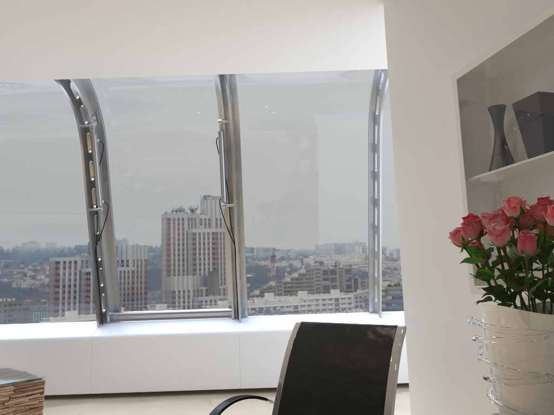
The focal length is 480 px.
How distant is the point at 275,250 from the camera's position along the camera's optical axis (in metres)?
5.43

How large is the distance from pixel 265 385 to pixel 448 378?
2919 millimetres

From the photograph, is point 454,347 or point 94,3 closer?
point 454,347

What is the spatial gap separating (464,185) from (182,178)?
12.5 ft

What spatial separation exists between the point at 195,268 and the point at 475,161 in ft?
13.3

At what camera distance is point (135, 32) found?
331 cm

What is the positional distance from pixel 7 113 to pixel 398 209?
14.2 feet

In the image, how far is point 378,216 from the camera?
16.8 ft

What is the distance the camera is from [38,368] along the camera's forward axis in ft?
16.3

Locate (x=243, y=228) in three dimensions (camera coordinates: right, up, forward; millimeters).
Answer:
(-377, -238, 5352)

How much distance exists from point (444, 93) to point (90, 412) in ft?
13.5

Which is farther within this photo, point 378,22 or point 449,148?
point 378,22

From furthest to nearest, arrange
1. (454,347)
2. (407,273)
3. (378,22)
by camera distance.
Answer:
(378,22)
(407,273)
(454,347)

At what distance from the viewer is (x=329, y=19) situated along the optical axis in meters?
3.22

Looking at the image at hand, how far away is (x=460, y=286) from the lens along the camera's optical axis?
2.27 m

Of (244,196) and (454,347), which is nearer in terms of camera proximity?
(454,347)

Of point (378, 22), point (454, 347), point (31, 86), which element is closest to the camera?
point (454, 347)

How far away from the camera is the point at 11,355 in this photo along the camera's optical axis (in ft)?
16.3

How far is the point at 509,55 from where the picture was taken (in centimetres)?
171

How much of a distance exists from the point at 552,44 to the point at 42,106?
192 inches

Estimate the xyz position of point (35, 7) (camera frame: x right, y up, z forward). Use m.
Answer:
(-1.49, 1.24, 2.97)

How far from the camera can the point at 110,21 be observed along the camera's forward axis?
3157 millimetres

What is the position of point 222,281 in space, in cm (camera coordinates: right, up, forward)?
(-62, -85, 548)
